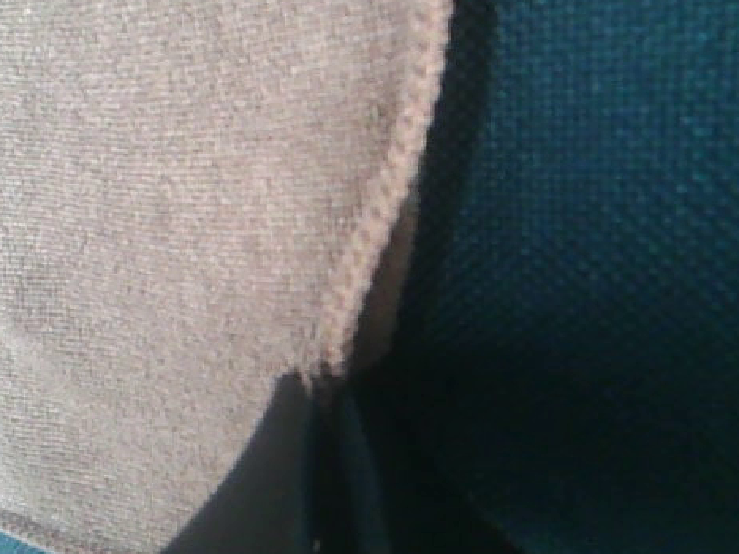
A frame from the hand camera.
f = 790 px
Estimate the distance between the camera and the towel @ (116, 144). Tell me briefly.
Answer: I'd estimate 12.5cm.
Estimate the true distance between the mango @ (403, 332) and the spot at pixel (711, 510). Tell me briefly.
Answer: This photo doesn't show any mango.
